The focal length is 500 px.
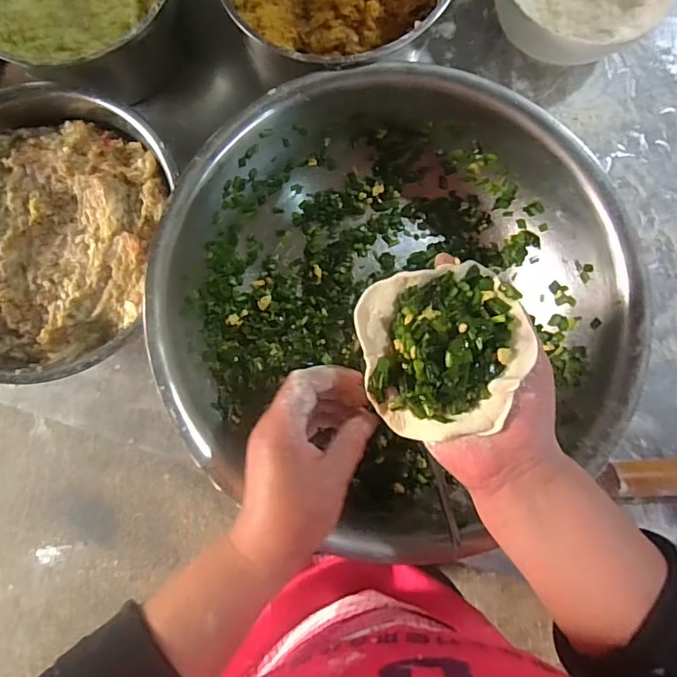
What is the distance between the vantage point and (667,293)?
51.8cm

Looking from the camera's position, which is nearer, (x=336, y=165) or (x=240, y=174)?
(x=240, y=174)

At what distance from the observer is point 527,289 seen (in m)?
0.498

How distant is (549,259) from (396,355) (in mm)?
231

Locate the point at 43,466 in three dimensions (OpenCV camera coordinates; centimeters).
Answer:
(-72.8, 30.9, 122.4)

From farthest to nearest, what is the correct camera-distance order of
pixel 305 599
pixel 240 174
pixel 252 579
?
pixel 305 599 → pixel 240 174 → pixel 252 579

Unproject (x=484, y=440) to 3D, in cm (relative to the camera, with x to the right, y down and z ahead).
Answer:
(8.7, 5.9, 32.3)

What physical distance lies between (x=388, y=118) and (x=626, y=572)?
0.377 meters

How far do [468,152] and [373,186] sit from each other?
0.095 meters

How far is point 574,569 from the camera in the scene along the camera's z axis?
0.314 meters

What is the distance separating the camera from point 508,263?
0.502 metres

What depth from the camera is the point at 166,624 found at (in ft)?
1.025

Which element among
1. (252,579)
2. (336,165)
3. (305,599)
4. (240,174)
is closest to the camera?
(252,579)

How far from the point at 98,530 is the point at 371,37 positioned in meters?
1.240

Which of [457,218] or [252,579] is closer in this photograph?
[252,579]

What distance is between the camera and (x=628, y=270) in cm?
41.8

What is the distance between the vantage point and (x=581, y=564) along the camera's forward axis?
0.313 meters

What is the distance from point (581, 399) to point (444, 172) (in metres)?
0.235

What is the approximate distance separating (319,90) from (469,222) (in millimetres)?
201

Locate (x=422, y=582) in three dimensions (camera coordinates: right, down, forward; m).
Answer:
(0.099, 0.292, 0.671)

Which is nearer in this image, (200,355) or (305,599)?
(200,355)

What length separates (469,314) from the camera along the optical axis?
316 millimetres

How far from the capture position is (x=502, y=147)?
444 mm
